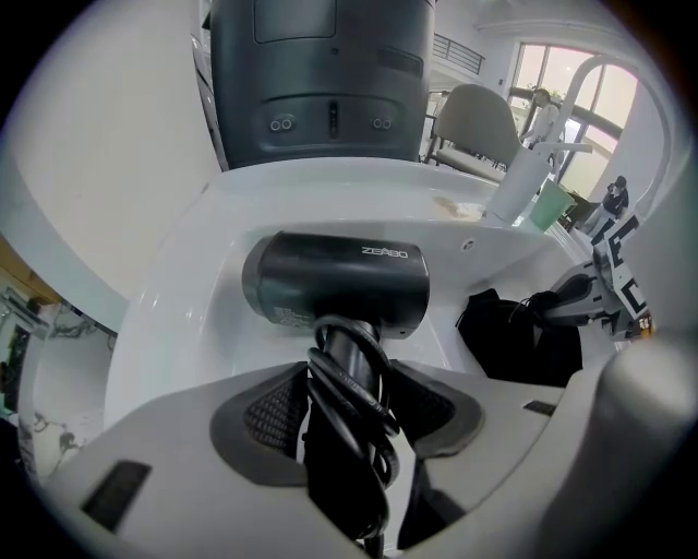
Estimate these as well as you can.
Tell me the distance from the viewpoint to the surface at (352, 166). Around 18.7cm.
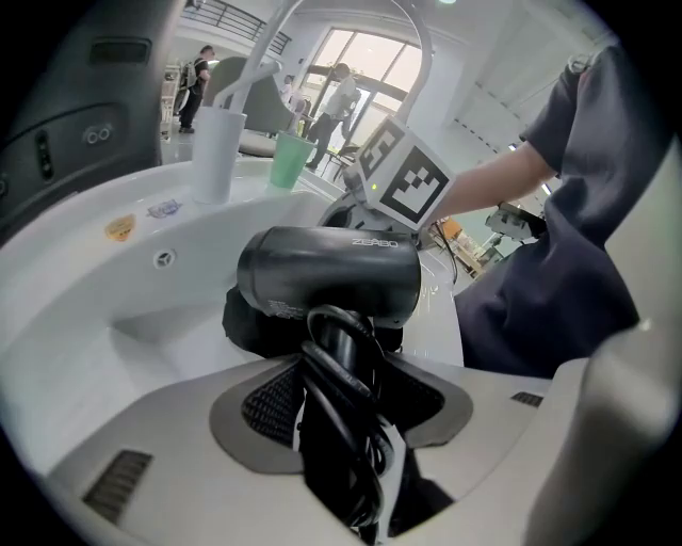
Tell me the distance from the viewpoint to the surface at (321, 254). Around 10.4cm.
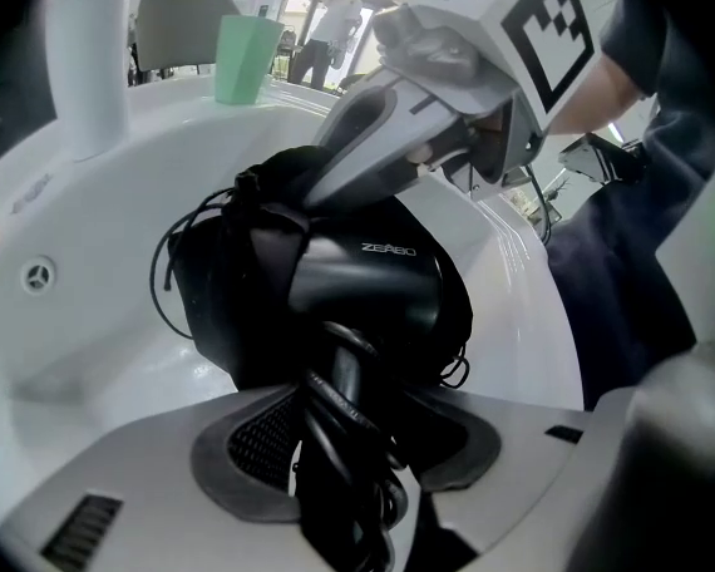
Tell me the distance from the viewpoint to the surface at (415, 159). Around 8.5cm.
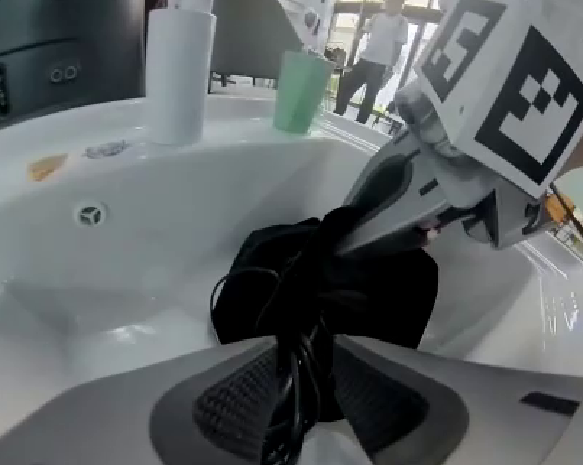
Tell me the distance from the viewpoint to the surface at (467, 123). Around 6.3cm.
